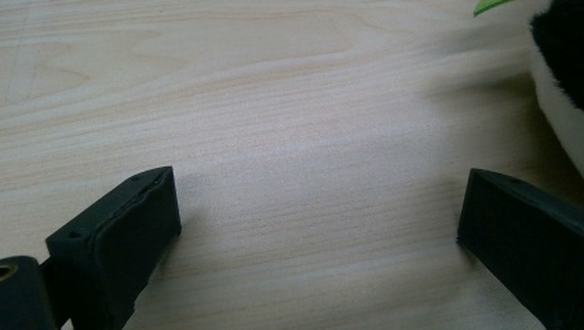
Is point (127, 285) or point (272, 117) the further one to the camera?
point (272, 117)

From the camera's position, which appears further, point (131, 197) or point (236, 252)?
point (236, 252)

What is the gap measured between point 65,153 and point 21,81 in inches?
1.80

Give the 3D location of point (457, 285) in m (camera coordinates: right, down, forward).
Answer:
(0.053, 0.038, 0.093)

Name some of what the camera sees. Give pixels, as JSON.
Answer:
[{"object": "panda plush toy", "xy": [561, 76]}]

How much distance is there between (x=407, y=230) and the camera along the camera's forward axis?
10.0cm

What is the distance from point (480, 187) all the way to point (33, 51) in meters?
0.185

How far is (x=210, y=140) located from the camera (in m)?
0.115

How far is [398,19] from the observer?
0.144 m

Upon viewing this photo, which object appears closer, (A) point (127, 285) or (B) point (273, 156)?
(A) point (127, 285)

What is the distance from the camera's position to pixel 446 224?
101 mm

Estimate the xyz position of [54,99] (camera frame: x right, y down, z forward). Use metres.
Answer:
(-0.098, -0.027, 0.123)

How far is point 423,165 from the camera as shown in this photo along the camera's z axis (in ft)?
0.362

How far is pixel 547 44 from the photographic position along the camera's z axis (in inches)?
2.47

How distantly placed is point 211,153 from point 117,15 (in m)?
0.094

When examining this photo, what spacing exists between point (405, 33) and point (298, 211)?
10.0cm

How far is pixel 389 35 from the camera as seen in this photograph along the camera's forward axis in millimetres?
139

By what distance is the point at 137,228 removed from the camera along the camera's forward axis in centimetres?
6.9
